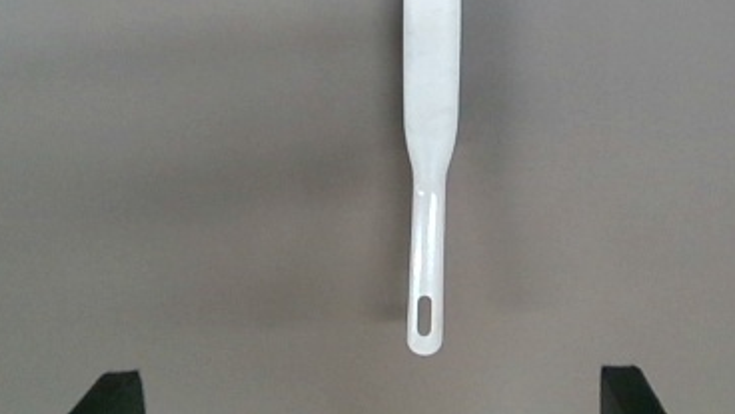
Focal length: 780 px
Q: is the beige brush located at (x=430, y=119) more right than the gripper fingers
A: Yes
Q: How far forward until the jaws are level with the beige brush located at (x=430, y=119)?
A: Approx. 0.386 metres
